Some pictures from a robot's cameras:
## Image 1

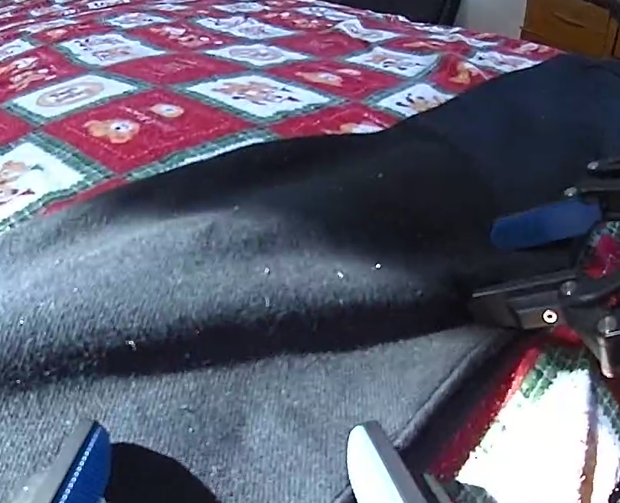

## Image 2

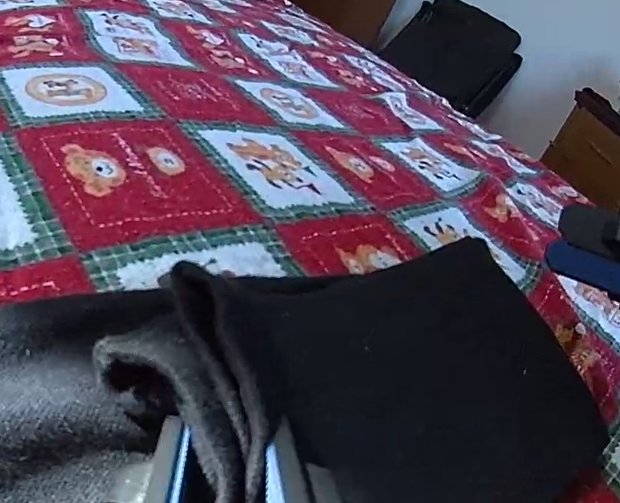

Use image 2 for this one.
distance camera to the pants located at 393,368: 16.1 cm.
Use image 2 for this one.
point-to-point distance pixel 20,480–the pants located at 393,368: 12.4 cm.
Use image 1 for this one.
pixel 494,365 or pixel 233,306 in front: Pixel 233,306.
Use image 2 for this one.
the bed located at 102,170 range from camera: 20.6 cm.
